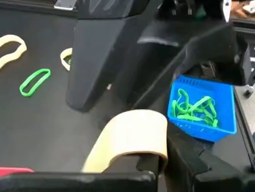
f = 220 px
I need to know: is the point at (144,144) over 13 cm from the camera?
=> no
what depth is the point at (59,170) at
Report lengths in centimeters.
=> 33.5
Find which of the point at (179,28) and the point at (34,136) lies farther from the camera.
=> point at (34,136)
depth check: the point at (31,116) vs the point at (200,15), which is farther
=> point at (31,116)
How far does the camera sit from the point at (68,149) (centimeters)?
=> 35.8
